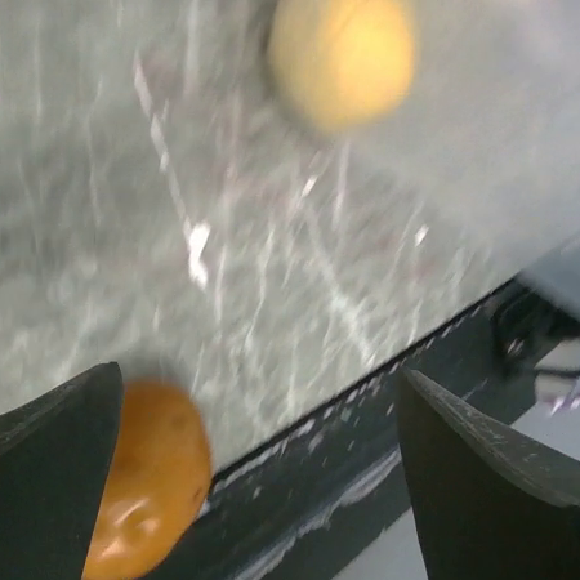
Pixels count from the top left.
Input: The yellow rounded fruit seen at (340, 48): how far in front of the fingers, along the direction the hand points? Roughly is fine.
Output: about 17cm
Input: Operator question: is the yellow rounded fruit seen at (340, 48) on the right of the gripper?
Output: yes
